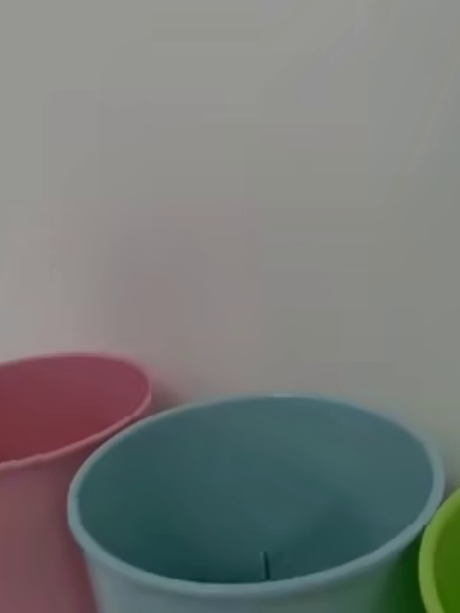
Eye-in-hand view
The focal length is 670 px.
[INFO] closest to lens, the pink bin at (11, 581) or the spot at (252, 593): spot at (252, 593)
[INFO] the spot at (119, 192) depth (from camera) (centimetres): 42.9
[INFO] closest to lens, the spot at (364, 581) or the spot at (19, 204): spot at (364, 581)
